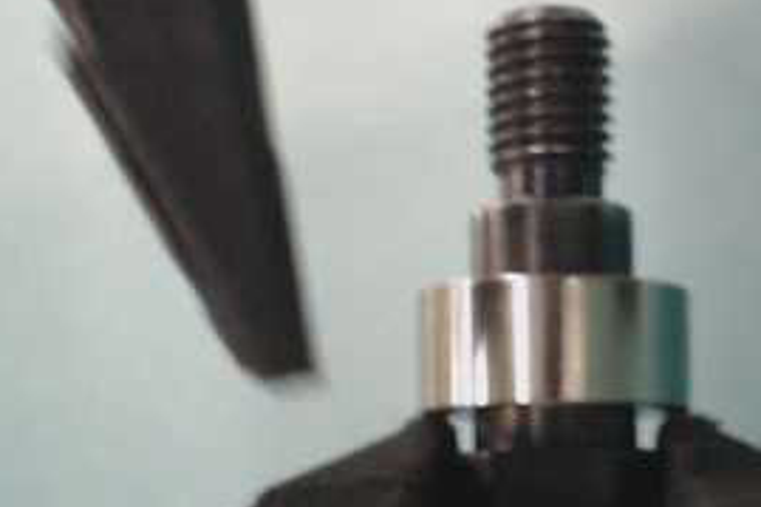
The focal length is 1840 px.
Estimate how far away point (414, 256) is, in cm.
24.8
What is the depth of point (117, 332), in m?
0.252
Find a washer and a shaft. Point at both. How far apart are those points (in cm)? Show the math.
Washer: at (553, 344), depth ≈ 15.6 cm
Shaft: at (553, 83), depth ≈ 16.0 cm
Difference in the image plane ≈ 2.3 cm
Depth difference = 16.0 - 15.6 = 0.4 cm
Straight-line distance = sqrt(difference in the image plane^2 + depth difference^2) = sqrt(2.3^2 + 0.4^2) = 2.3 cm
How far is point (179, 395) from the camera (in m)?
0.245
